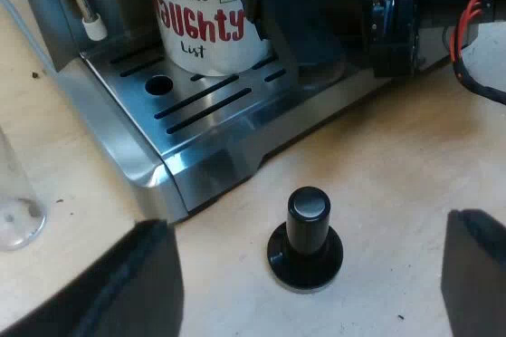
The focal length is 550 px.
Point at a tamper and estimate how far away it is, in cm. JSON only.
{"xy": [305, 239], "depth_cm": 32.0}
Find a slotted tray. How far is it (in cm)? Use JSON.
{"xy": [208, 106], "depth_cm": 36.6}
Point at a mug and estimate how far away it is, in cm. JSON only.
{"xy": [204, 11], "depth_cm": 33.6}
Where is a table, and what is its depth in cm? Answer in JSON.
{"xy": [407, 156], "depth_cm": 41.6}
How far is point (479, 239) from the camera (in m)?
0.099
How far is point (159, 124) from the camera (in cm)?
35.5
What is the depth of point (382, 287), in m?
0.351
